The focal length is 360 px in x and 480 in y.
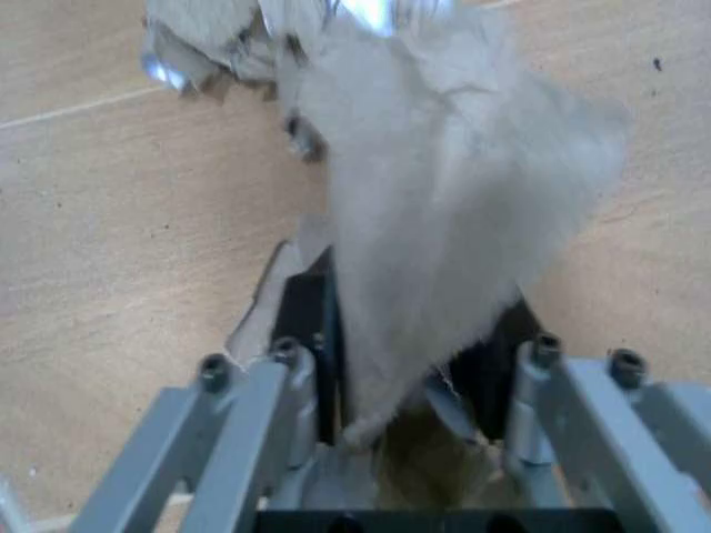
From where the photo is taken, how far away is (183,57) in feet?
0.618

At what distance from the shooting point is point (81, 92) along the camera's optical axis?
208 mm

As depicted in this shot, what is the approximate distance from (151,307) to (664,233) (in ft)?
0.717

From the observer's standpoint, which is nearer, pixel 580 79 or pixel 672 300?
pixel 672 300

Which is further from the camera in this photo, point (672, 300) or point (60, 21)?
point (60, 21)

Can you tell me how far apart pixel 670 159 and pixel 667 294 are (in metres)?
0.048

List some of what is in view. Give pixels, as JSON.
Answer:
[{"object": "pinched wrapper", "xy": [443, 222]}]

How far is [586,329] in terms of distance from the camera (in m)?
0.136

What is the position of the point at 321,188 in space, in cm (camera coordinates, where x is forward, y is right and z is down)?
(16.9, -1.5, -2.9)

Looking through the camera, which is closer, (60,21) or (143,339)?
(143,339)

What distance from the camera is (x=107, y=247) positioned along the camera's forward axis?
0.174 meters

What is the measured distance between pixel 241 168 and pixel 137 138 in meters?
0.065

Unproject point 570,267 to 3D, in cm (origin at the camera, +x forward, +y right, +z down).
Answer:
(14.4, 8.7, -0.1)

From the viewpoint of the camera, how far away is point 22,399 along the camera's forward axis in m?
0.156

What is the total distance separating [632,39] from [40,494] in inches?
11.95

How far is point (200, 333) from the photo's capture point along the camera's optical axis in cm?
15.5

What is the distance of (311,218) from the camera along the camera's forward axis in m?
0.164

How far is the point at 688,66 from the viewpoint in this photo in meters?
0.165
